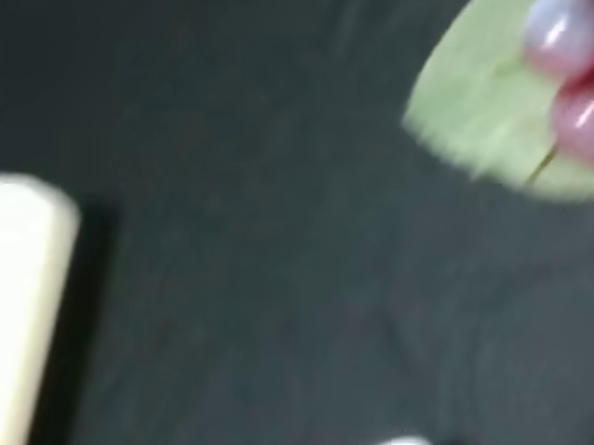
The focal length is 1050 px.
The z-distance from the camera to the spot at 220,220 is 43.9cm.
The z-distance from the camera to the spot at 139,255 is 43.8cm.
The z-distance from the camera to the spot at 104,348 is 41.7cm.
The z-distance from the camera to the spot at 0,316 is 40.8cm.
The z-distance from the camera to the spot at 568,312 is 37.7cm.
The z-distance from the camera to the spot at 497,205 is 41.0cm.
The camera's distance to the spot at 591,212 comes out to 39.6cm.
